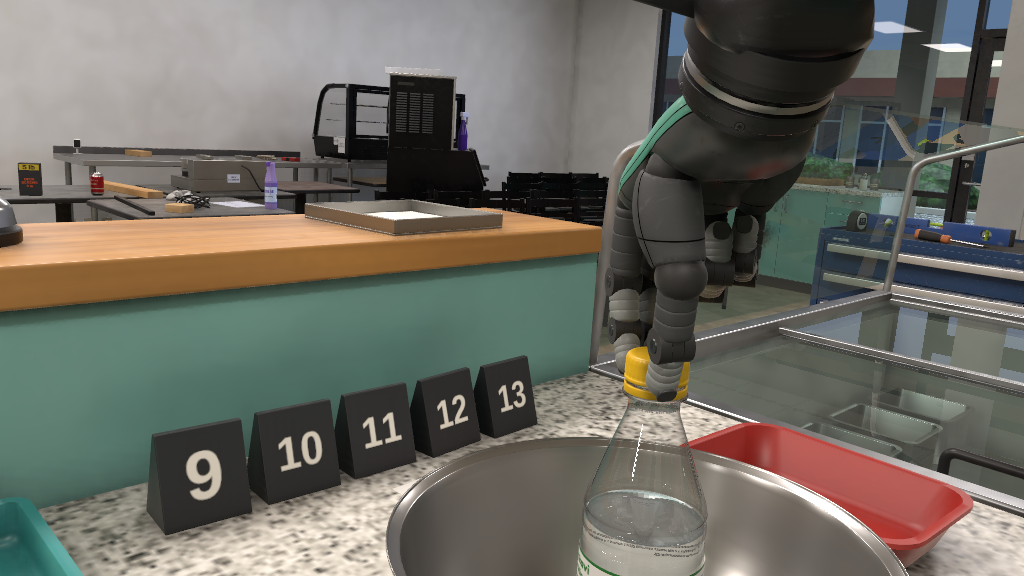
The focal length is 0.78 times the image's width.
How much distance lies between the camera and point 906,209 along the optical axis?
72.06 inches

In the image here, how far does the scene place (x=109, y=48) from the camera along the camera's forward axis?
5.797 metres

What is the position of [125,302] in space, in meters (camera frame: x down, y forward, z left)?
(0.012, 0.669, 0.323)

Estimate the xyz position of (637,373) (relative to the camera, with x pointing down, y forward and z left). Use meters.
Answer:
(0.041, 0.387, -0.061)

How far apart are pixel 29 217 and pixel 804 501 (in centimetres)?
631.7

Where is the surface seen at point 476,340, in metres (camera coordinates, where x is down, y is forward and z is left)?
(0.063, 0.956, 0.042)

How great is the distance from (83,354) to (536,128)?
27.784 ft

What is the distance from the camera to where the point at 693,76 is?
0.304 meters

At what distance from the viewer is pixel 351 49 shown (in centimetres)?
714.3

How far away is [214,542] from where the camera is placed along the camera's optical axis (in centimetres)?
61.7

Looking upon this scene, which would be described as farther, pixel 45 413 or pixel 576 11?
pixel 576 11

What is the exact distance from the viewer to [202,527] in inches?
25.12

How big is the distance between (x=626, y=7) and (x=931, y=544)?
8553 millimetres

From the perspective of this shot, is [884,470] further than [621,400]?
No

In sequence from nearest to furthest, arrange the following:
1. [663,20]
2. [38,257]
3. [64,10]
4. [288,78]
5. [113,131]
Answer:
[38,257] → [64,10] → [113,131] → [288,78] → [663,20]

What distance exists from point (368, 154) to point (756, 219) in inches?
250.28

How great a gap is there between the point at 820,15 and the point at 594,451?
34.0 cm

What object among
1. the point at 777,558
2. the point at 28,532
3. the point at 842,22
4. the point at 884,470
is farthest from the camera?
the point at 884,470

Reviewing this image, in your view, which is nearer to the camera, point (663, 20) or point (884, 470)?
point (884, 470)

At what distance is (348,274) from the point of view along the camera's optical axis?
797mm

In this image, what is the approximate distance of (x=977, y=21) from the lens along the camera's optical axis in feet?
20.354

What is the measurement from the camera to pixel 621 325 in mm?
413

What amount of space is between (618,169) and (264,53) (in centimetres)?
619.2
